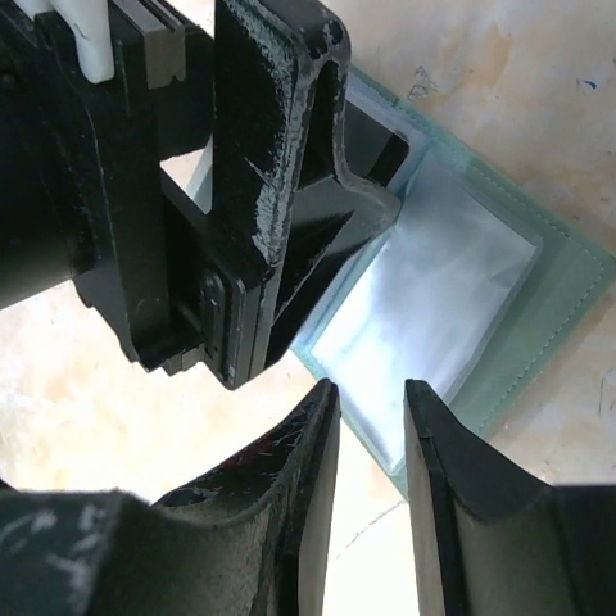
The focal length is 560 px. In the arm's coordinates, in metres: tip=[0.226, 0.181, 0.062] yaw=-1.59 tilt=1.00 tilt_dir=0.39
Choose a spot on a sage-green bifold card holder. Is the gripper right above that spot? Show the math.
Sage-green bifold card holder: pixel (457, 302)
Spot straight below the gripper: (450, 372)
Offset right in the picture: about 0.003 m
Offset up in the picture: about 0.025 m
Picture right, in the arm's axes = (cos(yaw), sin(yaw)) = (cos(-1.59), sin(-1.59)) = (-0.019, -1.000)
Picture up, in the arm's axes = (-sin(yaw), cos(yaw)) = (1.000, -0.019)
Move = offset right * picture right + offset up * picture up = 0.003 * (-0.019, -1.000) + 0.025 * (1.000, -0.019) = (0.025, -0.003) m
Goal = tip + move = (0.226, 0.181) + (0.025, -0.003) = (0.251, 0.178) m
Length of the move = sqrt(0.025^2 + (-0.003)^2) = 0.025 m
Lined up (within 0.02 m)? 0.025 >= 0.02, so no
